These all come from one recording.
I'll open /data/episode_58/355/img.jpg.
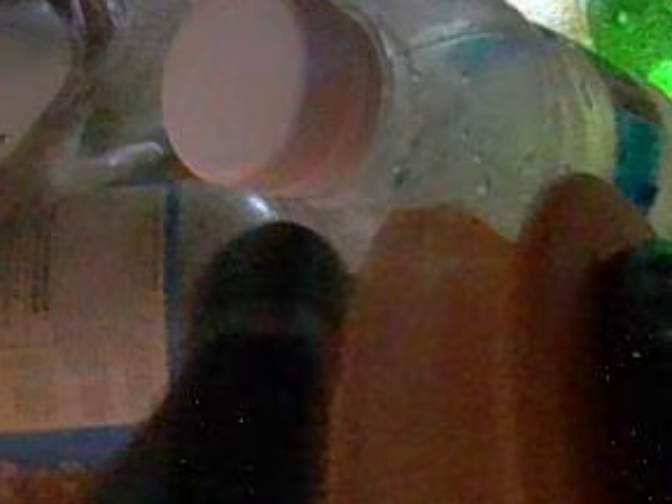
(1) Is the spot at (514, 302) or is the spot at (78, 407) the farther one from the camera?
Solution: the spot at (78, 407)
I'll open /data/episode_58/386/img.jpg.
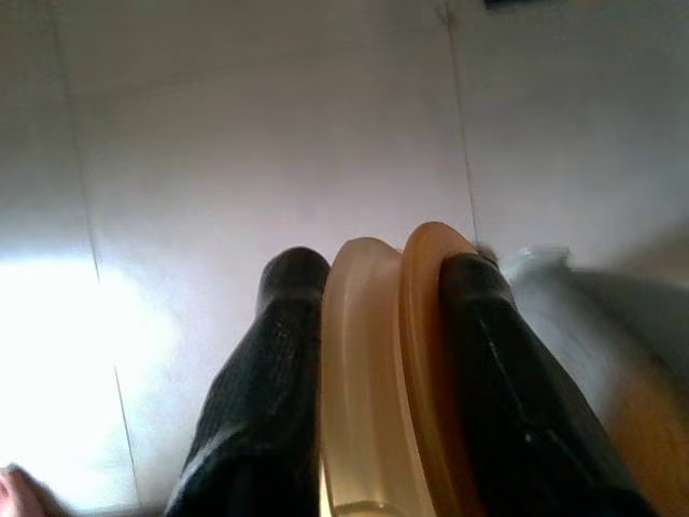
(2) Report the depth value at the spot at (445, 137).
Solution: 58.6 cm
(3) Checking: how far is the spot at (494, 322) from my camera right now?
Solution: 7.1 cm
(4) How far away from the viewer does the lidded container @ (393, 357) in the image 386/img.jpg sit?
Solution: 7.8 cm
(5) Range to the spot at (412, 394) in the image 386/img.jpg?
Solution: 7.2 cm
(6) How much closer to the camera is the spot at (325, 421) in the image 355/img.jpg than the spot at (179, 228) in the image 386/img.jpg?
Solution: 57.7 cm
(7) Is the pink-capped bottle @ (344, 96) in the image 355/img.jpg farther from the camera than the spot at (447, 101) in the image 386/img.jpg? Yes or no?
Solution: no
